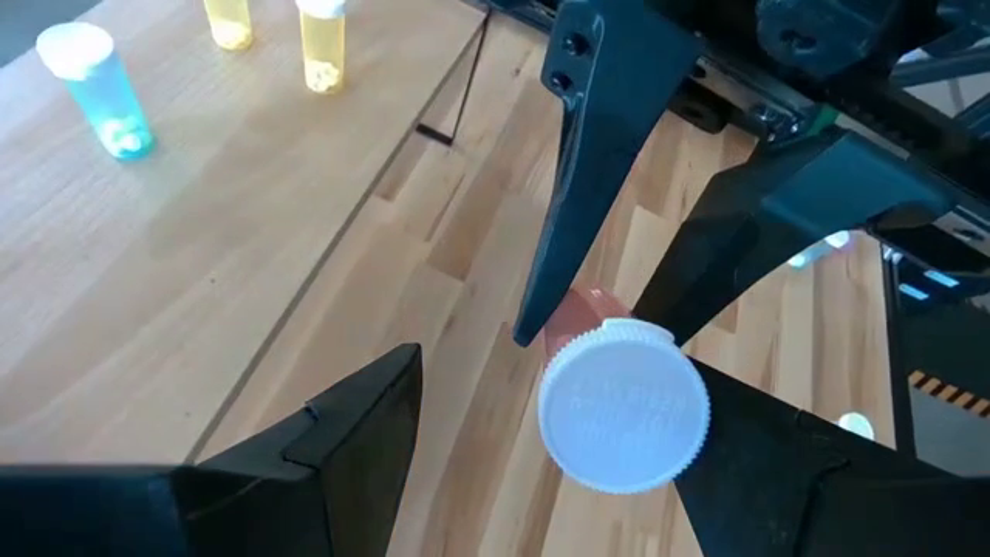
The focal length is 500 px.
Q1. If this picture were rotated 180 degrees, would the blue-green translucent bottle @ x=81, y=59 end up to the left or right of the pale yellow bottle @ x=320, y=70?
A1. right

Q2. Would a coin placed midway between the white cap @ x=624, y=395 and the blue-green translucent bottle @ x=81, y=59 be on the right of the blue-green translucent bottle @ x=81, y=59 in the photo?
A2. yes

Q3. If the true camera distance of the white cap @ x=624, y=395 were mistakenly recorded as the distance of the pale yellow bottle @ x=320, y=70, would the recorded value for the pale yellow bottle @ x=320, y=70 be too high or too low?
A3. too low

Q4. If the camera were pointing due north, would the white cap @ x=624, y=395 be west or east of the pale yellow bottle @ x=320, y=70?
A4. east

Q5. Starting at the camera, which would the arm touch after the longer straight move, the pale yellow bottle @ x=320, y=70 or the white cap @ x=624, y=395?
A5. the pale yellow bottle

